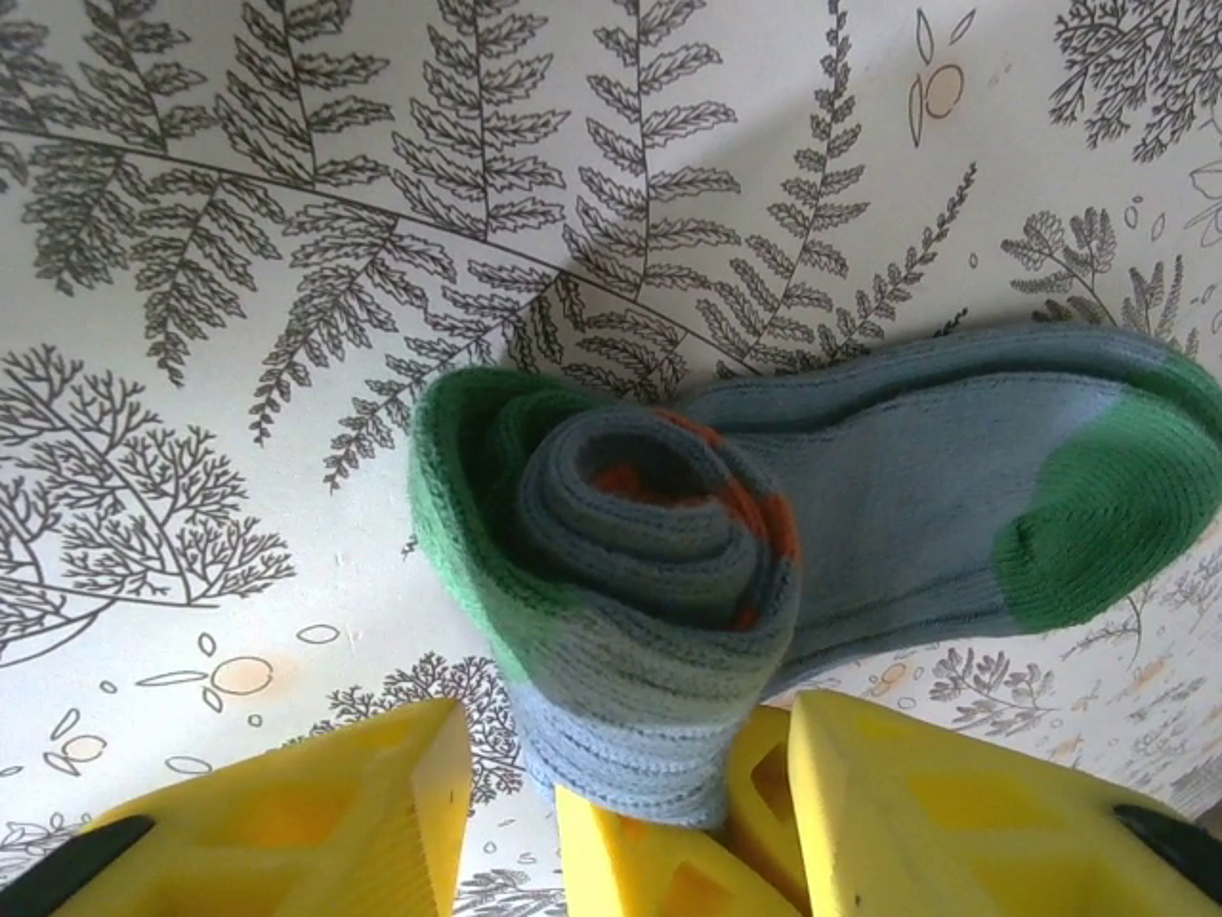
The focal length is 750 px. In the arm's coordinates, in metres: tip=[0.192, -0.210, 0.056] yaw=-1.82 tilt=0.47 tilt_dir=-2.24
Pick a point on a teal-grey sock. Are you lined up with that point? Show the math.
Teal-grey sock: pixel (640, 574)
Where the gripper would land: (517, 521)
Offset right in the image ≈ 0.008 m
Offset up in the image ≈ 0.014 m, ignoring height (the point only appears below the landing spot because of the viewpoint)
Image right, in the arm's axes = (cos(yaw), sin(yaw)) = (cos(-1.82), sin(-1.82)) = (-0.247, -0.969)
Image up, in the arm's axes = (-sin(yaw), cos(yaw)) = (0.969, -0.247)
Move = offset right · image right + offset up · image up = 0.008 · (-0.247, -0.969) + 0.014 · (0.969, -0.247) = (0.012, -0.011) m
Target = tip + move = (0.192, -0.210) + (0.012, -0.011) = (0.204, -0.221) m
Length of the move = √(0.012² + (-0.011)²) = 0.016 m
Lined up (within 0.02 m)? 0.016 < 0.02, so yes
